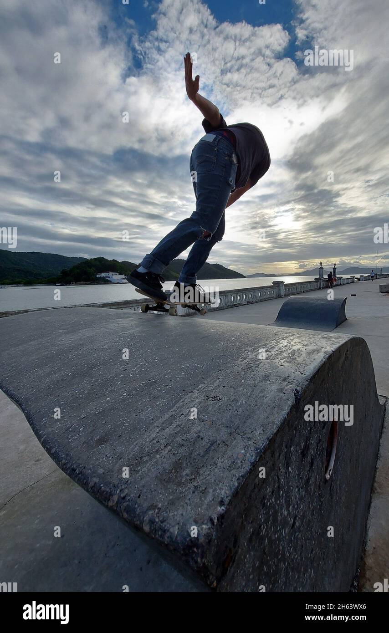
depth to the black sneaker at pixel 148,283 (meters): 1.85
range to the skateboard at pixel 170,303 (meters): 2.02
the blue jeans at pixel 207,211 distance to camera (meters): 1.79
